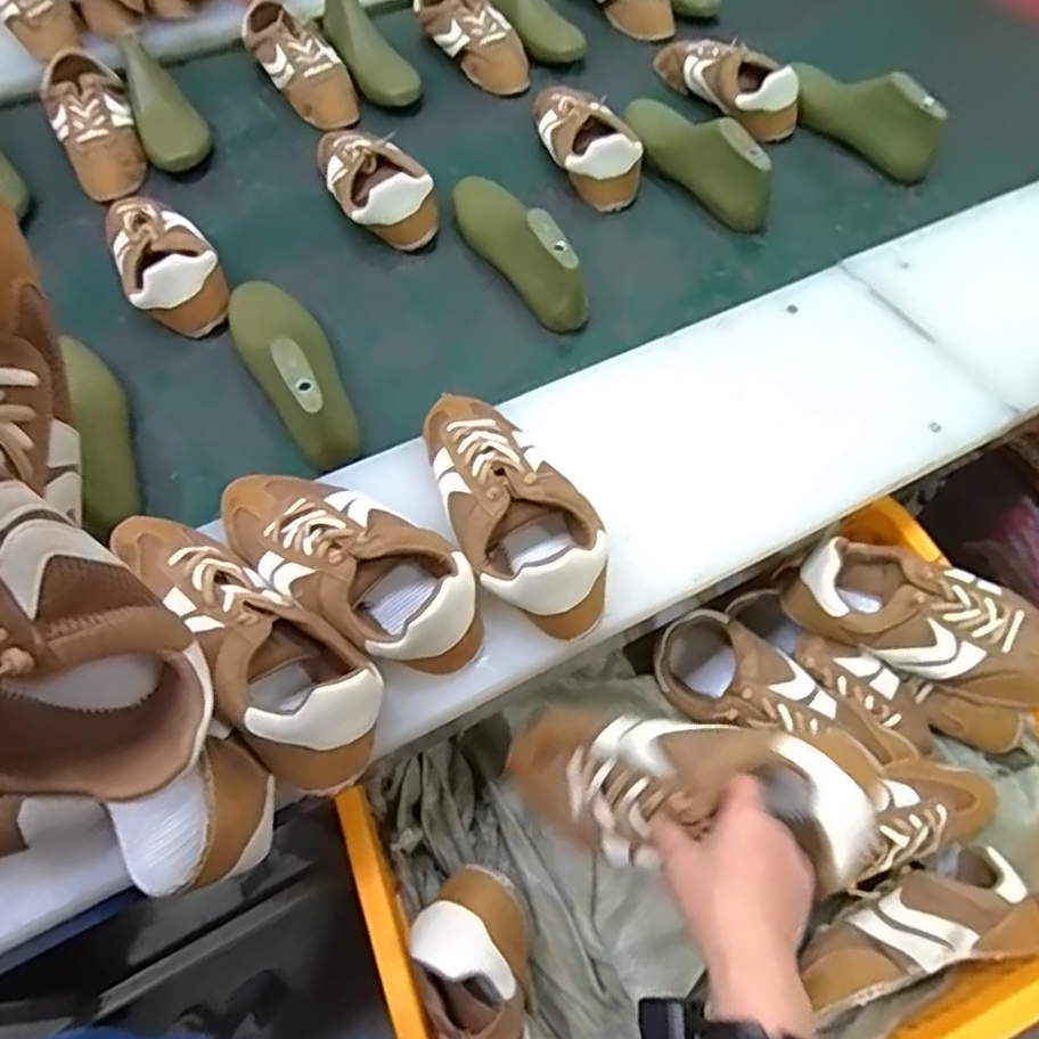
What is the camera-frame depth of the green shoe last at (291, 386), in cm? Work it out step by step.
Edges: (241, 283), (355, 459)
Actual size across the line of sight: about 20.9 cm
Size in the image = sqrt((355 - 241)^2 + (459 - 283)^2) = 210 px
Focal length: about 720 px
Distance from the camera = focal length * actual size / size in the image = 720 * 20.9 / 210 = 71.7 cm
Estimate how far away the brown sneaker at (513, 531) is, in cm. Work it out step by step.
Edges: (423, 425), (604, 610)
Actual size across the line of sight: about 20.7 cm
Size in the image = sqrt((604 - 423)^2 + (610 - 425)^2) = 259 px
Distance from the camera = focal length * actual size / size in the image = 720 * 20.7 / 259 = 57.5 cm
